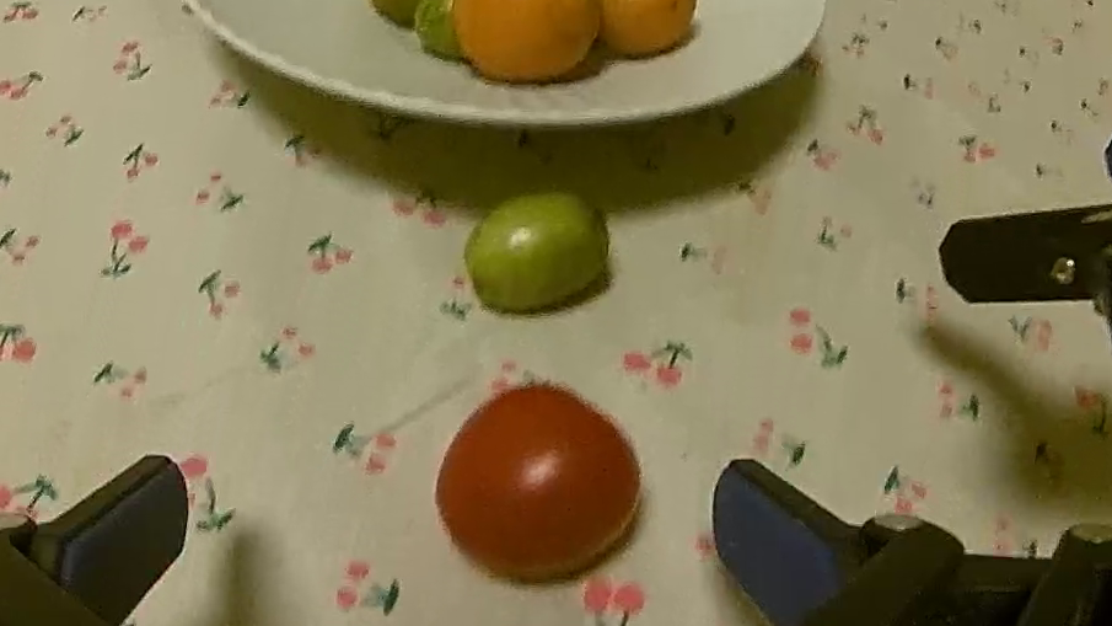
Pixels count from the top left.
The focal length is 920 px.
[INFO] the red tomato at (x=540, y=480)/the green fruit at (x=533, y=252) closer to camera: the red tomato
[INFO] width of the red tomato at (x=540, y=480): 3.7cm
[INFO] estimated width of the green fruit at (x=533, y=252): 3.5cm
